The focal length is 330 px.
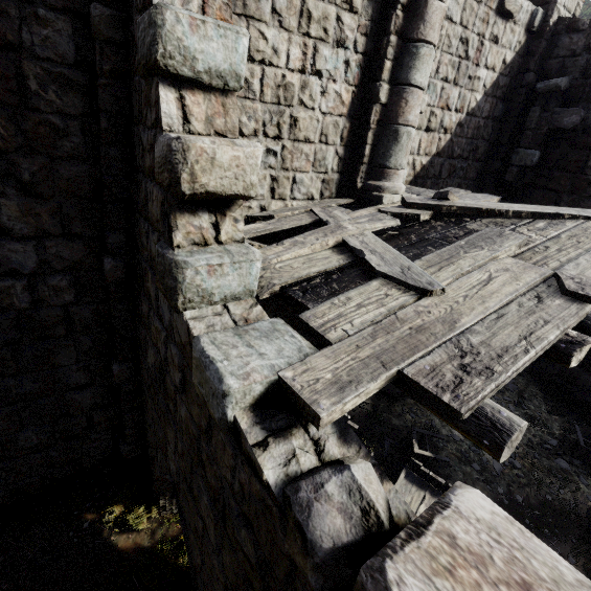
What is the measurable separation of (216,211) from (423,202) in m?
3.63

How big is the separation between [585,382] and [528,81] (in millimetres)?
7357

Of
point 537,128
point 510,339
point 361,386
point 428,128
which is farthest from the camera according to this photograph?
point 537,128

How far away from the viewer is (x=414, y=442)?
639 centimetres

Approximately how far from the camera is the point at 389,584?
1.34m

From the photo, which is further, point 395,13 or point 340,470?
point 395,13

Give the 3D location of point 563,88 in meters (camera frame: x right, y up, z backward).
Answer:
(5.84, 4.54, -7.46)

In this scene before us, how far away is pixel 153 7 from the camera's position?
2511 millimetres

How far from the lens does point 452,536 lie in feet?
5.04

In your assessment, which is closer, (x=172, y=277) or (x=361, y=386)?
(x=361, y=386)

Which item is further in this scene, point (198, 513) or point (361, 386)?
point (198, 513)

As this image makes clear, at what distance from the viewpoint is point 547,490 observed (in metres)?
6.58

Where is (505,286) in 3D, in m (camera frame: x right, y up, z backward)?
(2.06, 0.10, -3.37)

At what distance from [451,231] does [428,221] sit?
0.52 meters

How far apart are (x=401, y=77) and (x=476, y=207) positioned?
257 centimetres

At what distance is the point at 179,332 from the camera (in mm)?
3045

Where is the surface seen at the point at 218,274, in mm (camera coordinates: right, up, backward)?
(-697, 190, -2954)

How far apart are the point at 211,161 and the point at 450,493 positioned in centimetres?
276

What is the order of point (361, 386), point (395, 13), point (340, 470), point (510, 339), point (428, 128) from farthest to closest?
point (428, 128), point (395, 13), point (510, 339), point (361, 386), point (340, 470)

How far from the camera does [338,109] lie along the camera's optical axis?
18.8ft

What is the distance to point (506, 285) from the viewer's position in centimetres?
339

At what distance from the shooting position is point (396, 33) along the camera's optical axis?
5.47m

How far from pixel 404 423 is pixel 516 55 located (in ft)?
29.2
